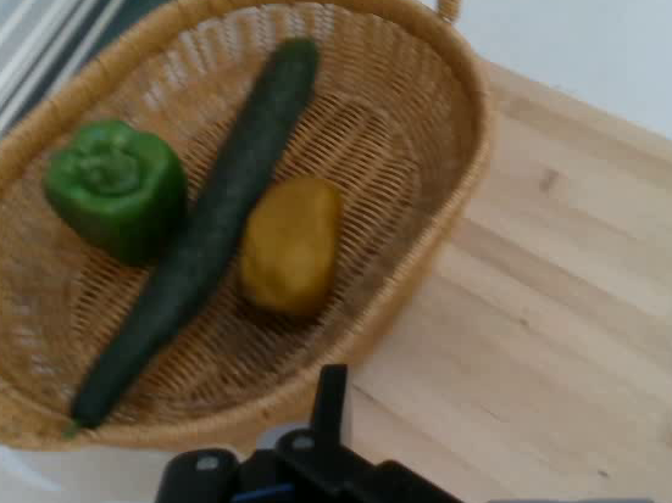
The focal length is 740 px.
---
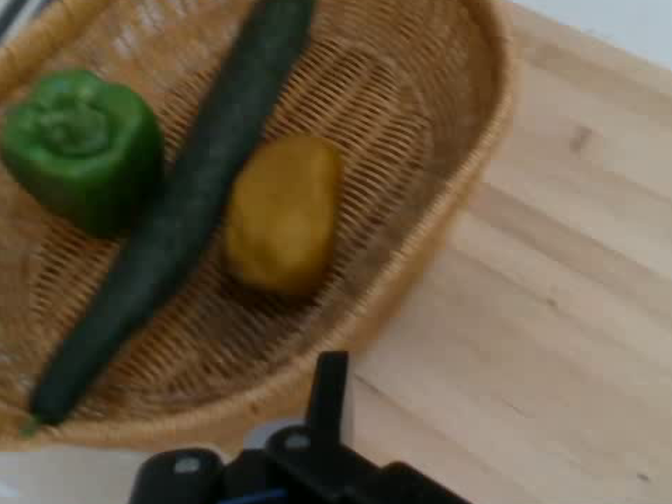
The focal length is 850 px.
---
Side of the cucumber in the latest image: left.
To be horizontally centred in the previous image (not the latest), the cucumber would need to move right.
